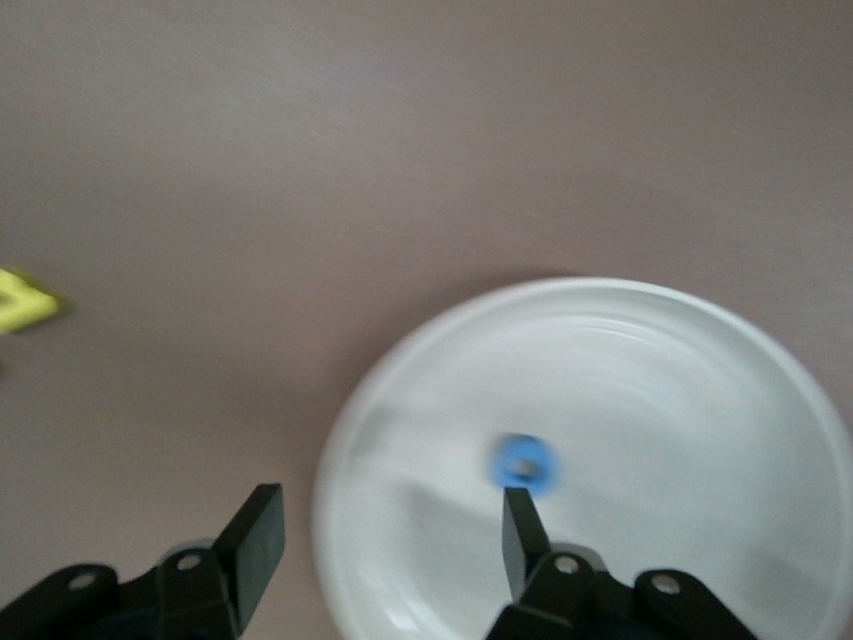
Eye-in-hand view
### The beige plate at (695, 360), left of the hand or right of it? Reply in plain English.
To grasp the beige plate at (695, 360), the jaws have to slide right.

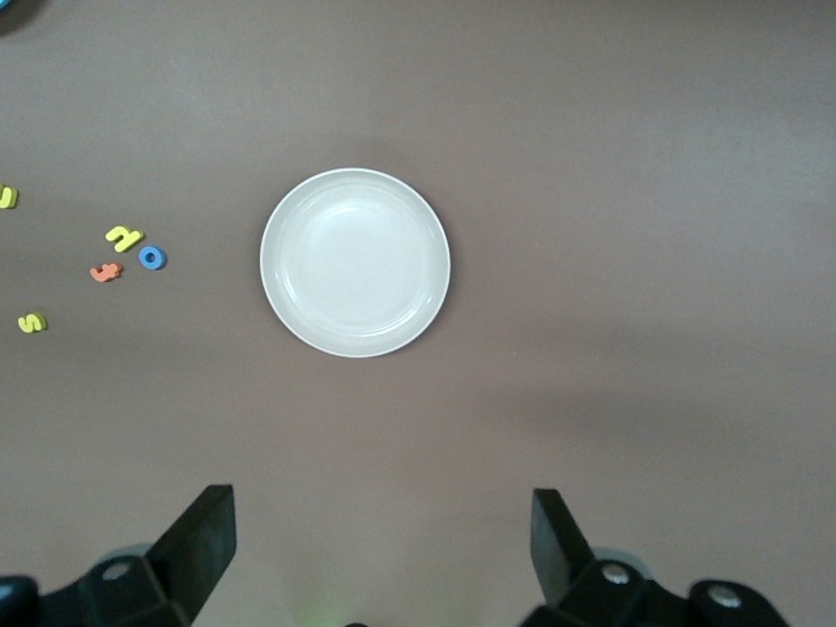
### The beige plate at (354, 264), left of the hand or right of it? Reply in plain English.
To grasp the beige plate at (354, 264), the jaws have to slide left.

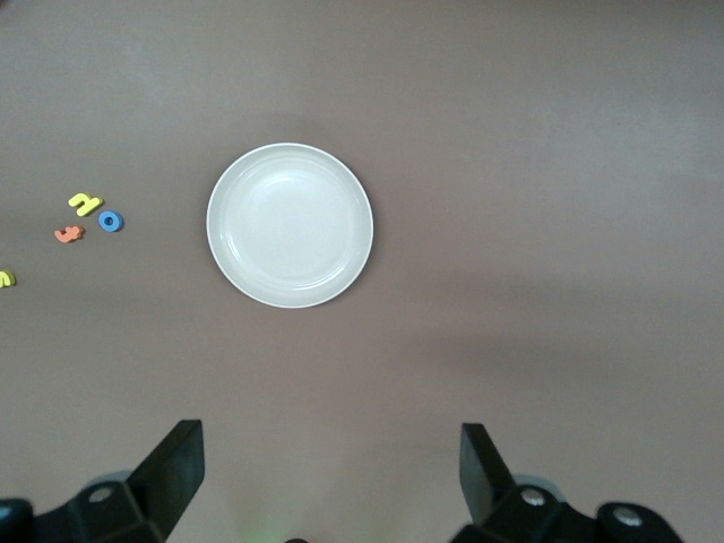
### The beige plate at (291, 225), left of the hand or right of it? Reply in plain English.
To grasp the beige plate at (291, 225), the jaws have to slide left.

